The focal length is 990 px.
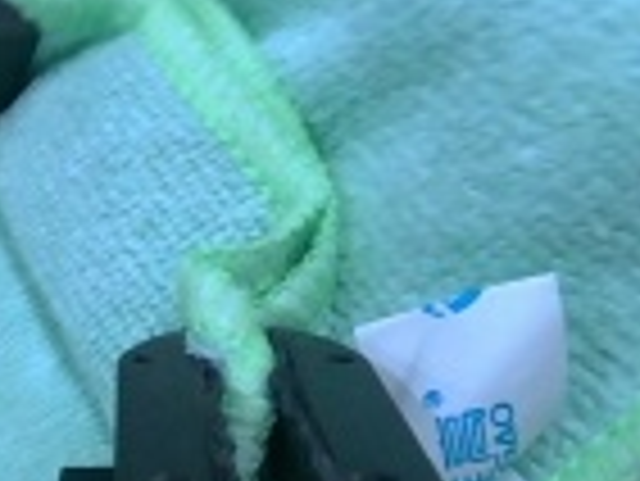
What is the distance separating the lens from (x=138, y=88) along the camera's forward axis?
112 mm

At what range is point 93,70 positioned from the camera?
4.98 inches

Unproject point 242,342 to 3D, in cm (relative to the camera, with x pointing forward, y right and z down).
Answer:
(9.2, -0.7, 1.0)

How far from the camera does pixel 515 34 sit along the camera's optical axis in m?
0.097

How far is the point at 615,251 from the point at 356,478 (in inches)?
1.29

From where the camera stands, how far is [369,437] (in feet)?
0.255

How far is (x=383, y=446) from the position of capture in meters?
0.077

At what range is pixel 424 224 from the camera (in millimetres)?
97

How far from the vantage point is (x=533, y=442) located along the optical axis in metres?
0.089

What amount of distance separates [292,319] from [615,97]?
0.112 feet

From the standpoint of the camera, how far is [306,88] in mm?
106

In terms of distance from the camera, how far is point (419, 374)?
0.089 metres

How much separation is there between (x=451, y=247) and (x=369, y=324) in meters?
0.010

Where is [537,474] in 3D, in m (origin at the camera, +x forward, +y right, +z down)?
(0.089, 0.019, 0.021)

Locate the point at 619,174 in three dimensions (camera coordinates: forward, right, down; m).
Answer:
(0.091, 0.025, -0.005)

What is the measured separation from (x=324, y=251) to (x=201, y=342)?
1.5 cm
